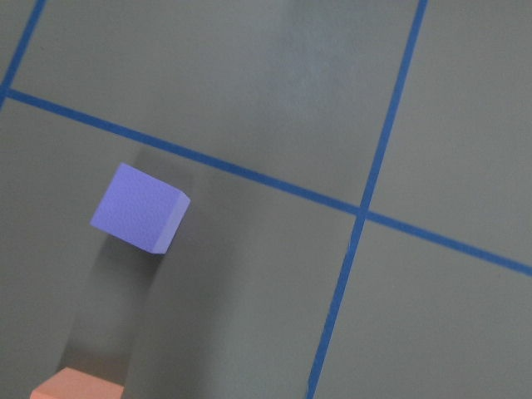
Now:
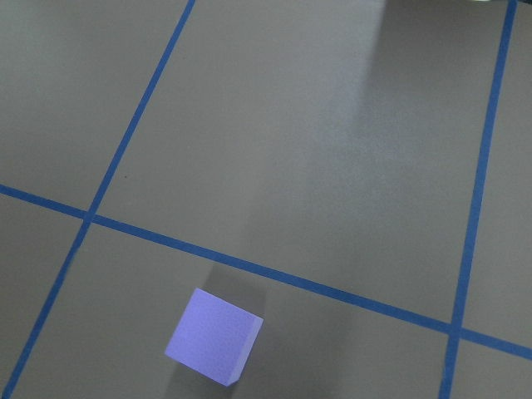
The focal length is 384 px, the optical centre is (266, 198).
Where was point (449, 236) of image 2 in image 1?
[368, 129]
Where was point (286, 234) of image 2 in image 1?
[215, 120]
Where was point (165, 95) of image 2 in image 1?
out of view
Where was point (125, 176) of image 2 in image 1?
[42, 48]
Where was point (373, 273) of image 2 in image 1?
[296, 160]
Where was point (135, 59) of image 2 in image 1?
out of view
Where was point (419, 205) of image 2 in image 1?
[344, 98]
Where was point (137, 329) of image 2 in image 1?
[63, 206]
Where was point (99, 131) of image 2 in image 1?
out of view
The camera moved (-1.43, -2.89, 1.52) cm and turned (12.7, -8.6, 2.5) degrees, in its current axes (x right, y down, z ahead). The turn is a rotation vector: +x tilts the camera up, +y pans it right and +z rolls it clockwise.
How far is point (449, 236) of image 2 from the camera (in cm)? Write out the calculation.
Match in image 1: (368, 129)
Lens distortion: small
With the camera's turn undone = (368, 129) rotated by (-12.7, 8.6, -2.5) degrees = (429, 208)
Disparity in y = 208 − 236 = -28 px
Pixels from centre = 208 − 198 = 10 px
Depth = (focal length × move down − pixels from centre × move ahead) / disparity = (384 × (-2.89) − 10 × 1.52) / (-28) = (-1109.76 − 15.2) / (-28) = -1124.96 / (-28) = 40.2 cm
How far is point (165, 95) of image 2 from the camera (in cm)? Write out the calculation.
Match in image 1: out of view, so can't triangulate
Depth by eye ≈ 48.3 cm
